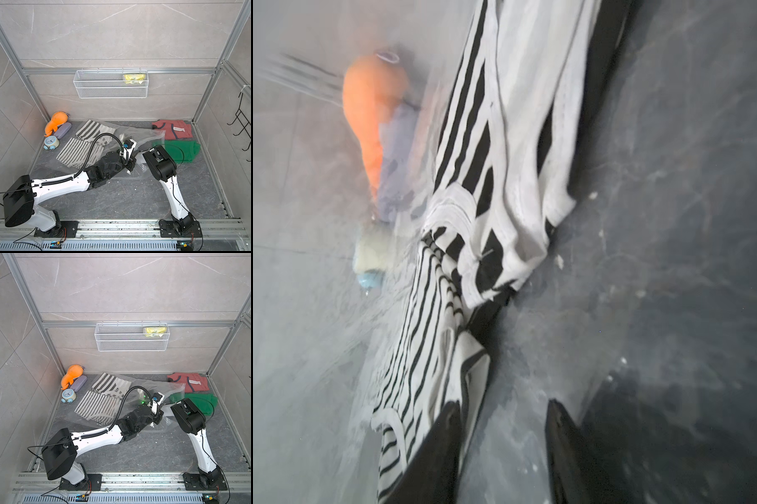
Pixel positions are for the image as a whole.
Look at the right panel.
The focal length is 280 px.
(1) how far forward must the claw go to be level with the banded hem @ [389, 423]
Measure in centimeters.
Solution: 10.2 centimeters.
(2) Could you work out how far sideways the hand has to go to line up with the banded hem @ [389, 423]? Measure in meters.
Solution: Left by 0.111 meters.
